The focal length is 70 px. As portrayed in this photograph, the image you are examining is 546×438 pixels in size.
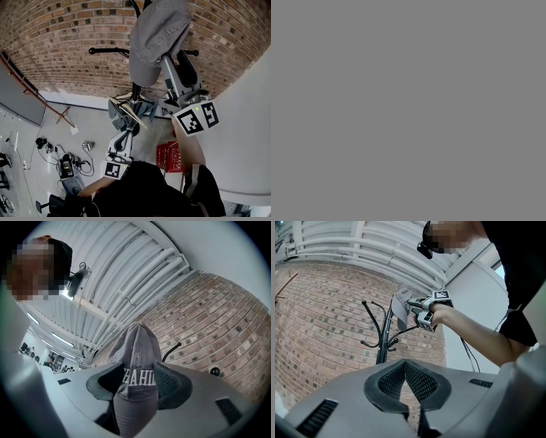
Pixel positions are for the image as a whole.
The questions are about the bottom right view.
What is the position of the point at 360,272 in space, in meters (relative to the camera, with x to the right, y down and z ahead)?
(-0.750, -0.856, 0.743)

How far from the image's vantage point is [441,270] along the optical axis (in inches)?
47.57

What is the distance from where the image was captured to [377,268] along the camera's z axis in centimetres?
89.8

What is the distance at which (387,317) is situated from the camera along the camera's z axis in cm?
44.1

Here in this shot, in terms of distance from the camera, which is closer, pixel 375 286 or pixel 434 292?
pixel 434 292

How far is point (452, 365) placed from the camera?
919mm

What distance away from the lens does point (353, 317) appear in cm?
54.9

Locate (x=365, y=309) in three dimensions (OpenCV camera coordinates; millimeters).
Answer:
(-469, -204, 637)

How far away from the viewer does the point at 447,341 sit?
1.105m

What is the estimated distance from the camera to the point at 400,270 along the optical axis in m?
1.003

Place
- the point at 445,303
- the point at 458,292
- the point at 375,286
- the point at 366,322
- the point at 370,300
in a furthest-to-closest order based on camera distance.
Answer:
the point at 458,292 → the point at 375,286 → the point at 370,300 → the point at 366,322 → the point at 445,303

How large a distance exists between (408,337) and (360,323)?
51.5 cm

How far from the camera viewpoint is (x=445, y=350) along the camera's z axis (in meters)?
1.066

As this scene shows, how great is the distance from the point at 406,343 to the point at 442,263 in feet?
5.474

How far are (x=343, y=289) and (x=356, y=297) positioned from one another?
219 millimetres

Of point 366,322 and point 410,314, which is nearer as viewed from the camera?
point 366,322

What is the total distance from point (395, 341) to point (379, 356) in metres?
0.120
